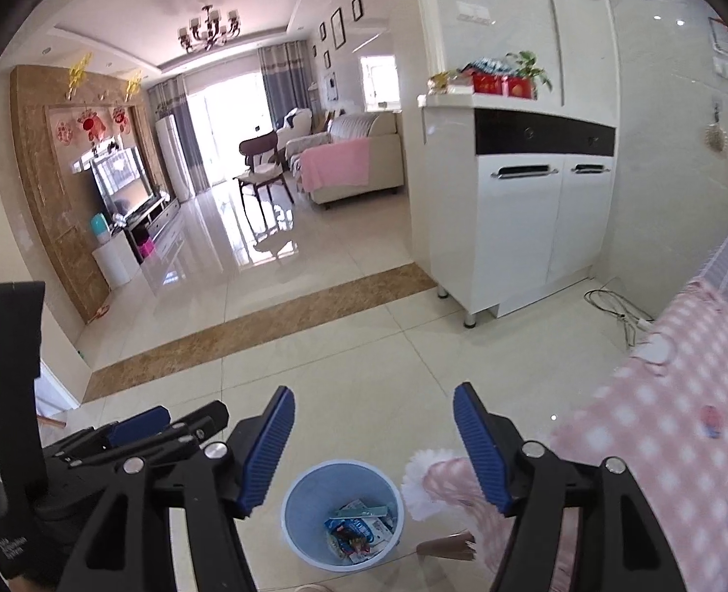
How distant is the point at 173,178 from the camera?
417.3cm

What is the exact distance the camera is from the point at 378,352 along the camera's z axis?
3.722 feet

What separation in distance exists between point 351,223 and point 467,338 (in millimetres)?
1407

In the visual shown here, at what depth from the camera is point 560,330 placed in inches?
42.34

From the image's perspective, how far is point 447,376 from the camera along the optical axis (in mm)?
996

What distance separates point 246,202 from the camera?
314.2 cm

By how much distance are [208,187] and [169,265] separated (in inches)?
125.85

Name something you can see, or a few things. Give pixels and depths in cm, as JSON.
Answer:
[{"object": "blue bin", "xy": [310, 515], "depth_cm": 55.3}]

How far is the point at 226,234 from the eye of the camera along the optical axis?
2574mm

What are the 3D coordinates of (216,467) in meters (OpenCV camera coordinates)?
(-0.040, 0.045, 0.065)

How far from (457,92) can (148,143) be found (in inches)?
199.09

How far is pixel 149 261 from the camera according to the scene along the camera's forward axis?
2533 millimetres

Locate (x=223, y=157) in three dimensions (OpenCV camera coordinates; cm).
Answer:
(-258.6, -256.0, 471.6)

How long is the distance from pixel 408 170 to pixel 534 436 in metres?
1.233

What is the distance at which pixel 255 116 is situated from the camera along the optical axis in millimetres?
4562

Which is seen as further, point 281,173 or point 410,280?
point 281,173

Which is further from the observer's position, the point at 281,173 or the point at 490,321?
the point at 281,173

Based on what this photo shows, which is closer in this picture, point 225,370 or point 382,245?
point 225,370
